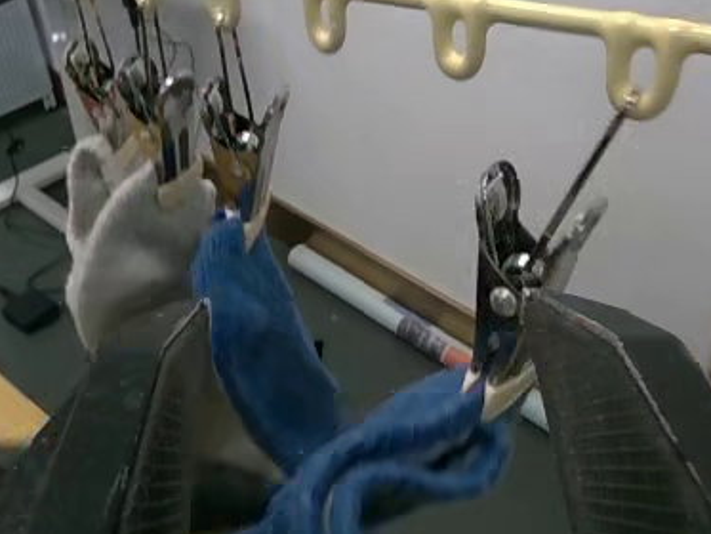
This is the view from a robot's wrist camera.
Which is nearer to us in this shot, the spot at pixel <593, 315> or the spot at pixel <50, 496>? Answer: the spot at pixel <50, 496>
Which is nearer to us in this shot, the spot at pixel <155, 390> or the spot at pixel <201, 308>? Answer: the spot at pixel <155, 390>
Measure how far the spot at pixel <546, 382> and the spot at pixel <593, 315> are from each other. Answer: approximately 0.014 meters
What's the length of the vector from the spot at pixel <155, 390> to the spot at pixel <201, 308>? Answer: approximately 0.024 meters
At what distance from the camera does the spot at pixel <570, 397> appear? Answer: approximately 0.091 meters
